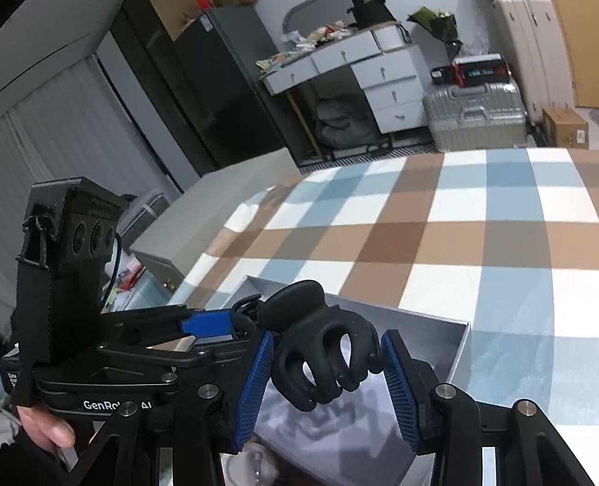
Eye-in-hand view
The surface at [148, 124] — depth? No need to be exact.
Around 2598 millimetres.
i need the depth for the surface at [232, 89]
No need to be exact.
Around 1802 millimetres.
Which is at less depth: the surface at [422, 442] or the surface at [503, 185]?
The surface at [422, 442].
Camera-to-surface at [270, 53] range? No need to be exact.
Around 1821 millimetres.
